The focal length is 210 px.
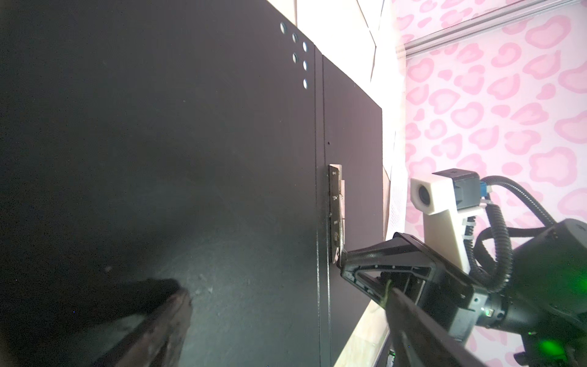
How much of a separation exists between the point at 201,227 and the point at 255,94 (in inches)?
3.31

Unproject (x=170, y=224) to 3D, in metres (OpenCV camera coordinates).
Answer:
(-0.052, 0.017, 0.093)

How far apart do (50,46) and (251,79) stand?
3.44 inches

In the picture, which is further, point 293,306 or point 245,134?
point 293,306

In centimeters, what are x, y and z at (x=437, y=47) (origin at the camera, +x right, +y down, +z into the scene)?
(47.0, -39.4, 63.6)

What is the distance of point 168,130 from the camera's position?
0.092 metres

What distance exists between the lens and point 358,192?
11.48 inches

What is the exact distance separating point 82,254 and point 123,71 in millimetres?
64

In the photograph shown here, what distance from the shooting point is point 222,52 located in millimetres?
114

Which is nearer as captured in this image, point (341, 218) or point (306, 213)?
point (306, 213)

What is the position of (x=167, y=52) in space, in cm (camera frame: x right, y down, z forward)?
(-5.3, -5.5, 9.2)

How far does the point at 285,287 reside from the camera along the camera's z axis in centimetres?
15.7

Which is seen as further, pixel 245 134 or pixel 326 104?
pixel 326 104

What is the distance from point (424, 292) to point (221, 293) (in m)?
0.185

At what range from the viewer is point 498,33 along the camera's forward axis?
561mm

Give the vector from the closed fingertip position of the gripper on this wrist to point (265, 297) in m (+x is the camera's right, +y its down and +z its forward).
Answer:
(-0.013, 0.022, 0.047)

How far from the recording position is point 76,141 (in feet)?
0.226

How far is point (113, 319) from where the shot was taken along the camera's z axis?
0.076 metres

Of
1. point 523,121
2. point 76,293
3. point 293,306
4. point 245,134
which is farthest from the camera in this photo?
point 523,121

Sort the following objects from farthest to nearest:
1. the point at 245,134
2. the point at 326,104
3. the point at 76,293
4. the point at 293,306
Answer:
1. the point at 326,104
2. the point at 293,306
3. the point at 245,134
4. the point at 76,293

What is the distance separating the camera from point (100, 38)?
0.074 metres

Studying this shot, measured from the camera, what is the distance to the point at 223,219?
11.4 centimetres

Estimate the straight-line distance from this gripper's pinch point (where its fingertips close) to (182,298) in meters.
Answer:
0.044

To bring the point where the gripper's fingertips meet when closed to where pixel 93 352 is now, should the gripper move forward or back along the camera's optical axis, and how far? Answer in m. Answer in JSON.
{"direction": "back", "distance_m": 0.022}

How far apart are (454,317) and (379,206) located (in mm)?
217

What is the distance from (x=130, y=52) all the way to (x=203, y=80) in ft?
0.102

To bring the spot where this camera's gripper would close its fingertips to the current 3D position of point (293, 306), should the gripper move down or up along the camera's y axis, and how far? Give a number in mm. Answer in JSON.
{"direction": "down", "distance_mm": 43}
